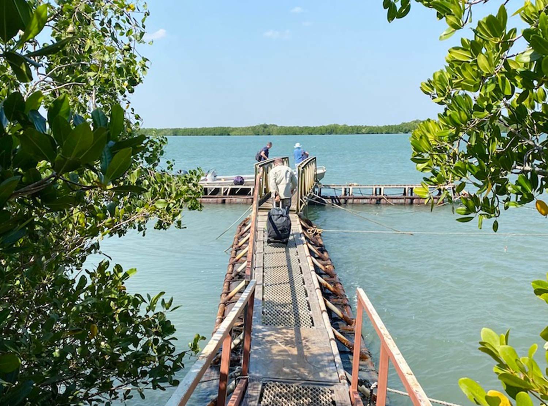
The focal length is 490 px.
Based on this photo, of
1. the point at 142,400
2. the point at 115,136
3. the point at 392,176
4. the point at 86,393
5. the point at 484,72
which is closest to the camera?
the point at 115,136

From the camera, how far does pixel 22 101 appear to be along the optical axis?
1436mm

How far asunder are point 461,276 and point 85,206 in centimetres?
1006

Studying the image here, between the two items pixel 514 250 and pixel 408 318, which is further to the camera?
pixel 514 250

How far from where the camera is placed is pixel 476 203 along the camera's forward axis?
2.29 meters

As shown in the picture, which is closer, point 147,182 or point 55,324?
point 55,324

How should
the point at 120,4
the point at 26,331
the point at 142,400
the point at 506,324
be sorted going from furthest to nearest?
the point at 506,324, the point at 142,400, the point at 120,4, the point at 26,331

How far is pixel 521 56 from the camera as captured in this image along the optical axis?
5.34 feet

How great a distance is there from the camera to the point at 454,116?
2117 mm

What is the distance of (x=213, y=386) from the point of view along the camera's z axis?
237 inches

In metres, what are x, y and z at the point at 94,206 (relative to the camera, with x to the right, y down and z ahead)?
(-1.23, 0.02, 3.35)

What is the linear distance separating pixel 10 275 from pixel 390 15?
2.34m

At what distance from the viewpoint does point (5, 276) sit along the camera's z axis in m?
2.54

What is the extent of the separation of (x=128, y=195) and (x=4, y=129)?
2.44 metres

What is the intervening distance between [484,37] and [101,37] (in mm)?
2819

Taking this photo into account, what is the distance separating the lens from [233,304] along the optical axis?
7.49 m

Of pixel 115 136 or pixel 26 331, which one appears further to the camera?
pixel 26 331

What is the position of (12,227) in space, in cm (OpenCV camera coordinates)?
(-83, 8, 155)

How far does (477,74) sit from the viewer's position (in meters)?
1.86

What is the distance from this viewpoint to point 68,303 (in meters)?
2.67

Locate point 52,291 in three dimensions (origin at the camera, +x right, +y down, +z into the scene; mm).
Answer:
(-1212, 485, 2674)

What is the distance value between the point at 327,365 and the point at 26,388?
3.25 metres

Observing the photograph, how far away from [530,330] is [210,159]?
56095mm
